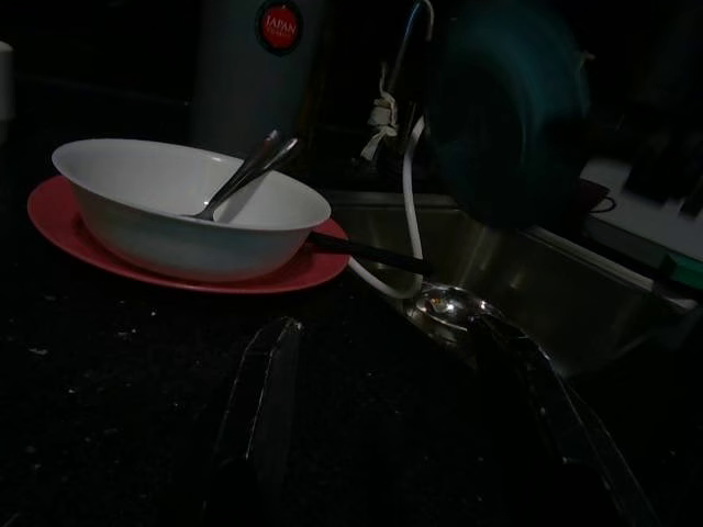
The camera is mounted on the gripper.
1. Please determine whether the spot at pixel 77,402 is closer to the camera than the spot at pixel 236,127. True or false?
True.
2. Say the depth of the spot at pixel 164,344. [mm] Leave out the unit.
213
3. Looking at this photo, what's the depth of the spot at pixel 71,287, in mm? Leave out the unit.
231
